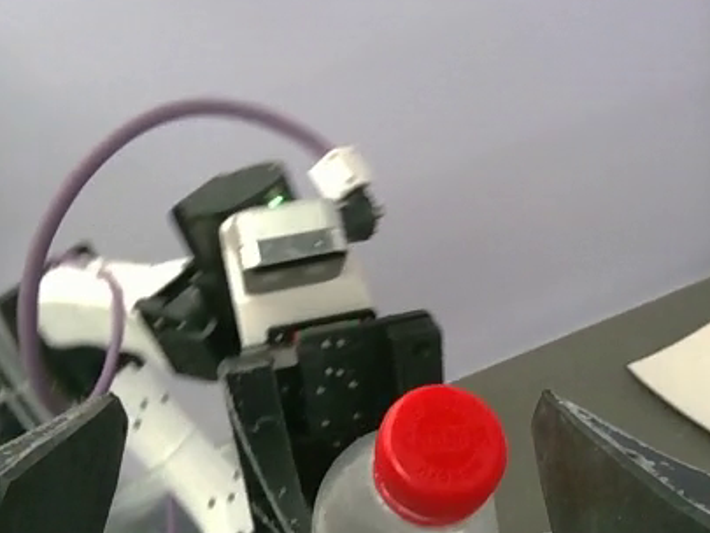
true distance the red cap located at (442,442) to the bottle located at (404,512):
2.0 centimeters.
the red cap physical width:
3.1 centimeters.
